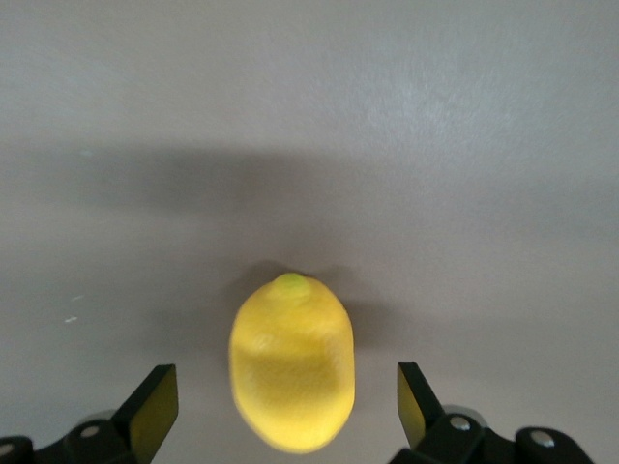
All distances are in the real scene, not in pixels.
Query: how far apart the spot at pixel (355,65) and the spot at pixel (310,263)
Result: Around 10.6 cm.
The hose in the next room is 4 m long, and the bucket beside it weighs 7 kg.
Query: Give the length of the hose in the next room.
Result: The hose is 4 m long.
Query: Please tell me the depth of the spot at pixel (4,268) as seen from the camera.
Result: Around 22.0 cm.
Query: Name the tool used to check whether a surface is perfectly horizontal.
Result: A spirit level
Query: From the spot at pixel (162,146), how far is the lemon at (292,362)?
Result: Around 13.0 cm.
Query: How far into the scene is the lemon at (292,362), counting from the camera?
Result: Around 16.3 cm.
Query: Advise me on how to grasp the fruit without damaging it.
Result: Close both fingers gently around its widest part so it doesn't get squashed or roll away.
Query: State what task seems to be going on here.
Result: The gripper seems to be getting ready to pick up a lemon.
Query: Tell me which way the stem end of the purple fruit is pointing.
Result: The fruit is yellow, not purple.
